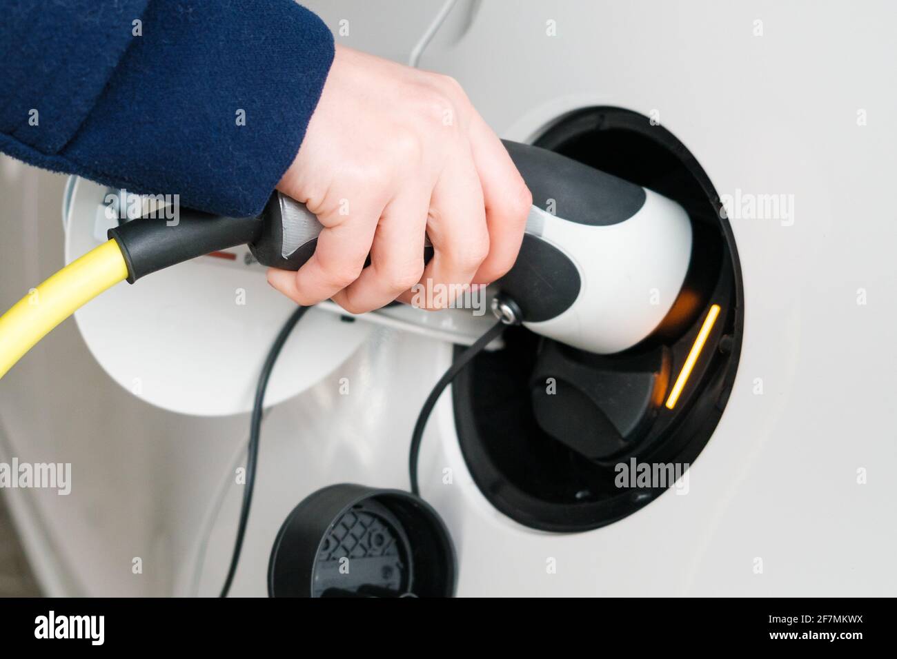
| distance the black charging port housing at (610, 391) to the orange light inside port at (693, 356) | 4.1 cm |
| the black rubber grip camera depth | 38.0 cm |
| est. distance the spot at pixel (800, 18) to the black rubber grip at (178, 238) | 21.5 cm |
